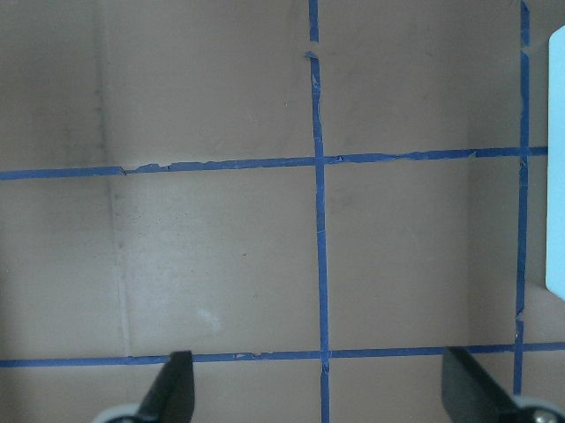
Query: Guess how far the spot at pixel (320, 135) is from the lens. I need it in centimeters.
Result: 47.7 centimeters
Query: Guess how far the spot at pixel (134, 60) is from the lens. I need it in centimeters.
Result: 47.1 centimeters
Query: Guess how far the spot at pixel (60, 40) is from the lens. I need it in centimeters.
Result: 47.1 centimeters
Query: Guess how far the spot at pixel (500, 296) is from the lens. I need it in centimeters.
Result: 49.5 centimeters
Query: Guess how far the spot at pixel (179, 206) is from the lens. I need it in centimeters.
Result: 49.1 centimeters
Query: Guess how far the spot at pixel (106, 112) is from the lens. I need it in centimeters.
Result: 47.9 centimeters
